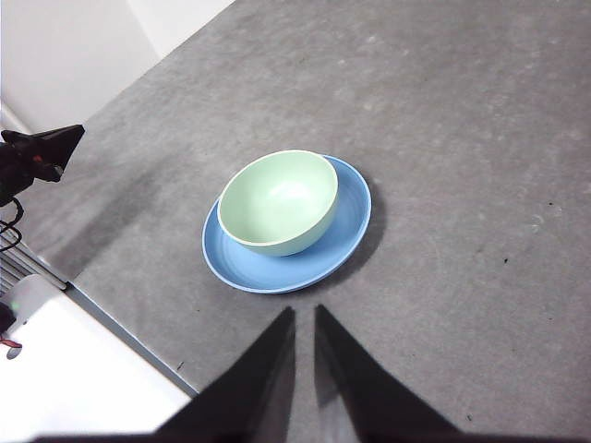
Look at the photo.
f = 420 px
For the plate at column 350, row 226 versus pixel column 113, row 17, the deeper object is pixel column 113, row 17.
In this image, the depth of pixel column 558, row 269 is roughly 0.371 m.
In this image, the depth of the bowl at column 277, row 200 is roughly 0.495 m.
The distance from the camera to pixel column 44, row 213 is 0.645 m.
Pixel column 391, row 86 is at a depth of 0.604 m.
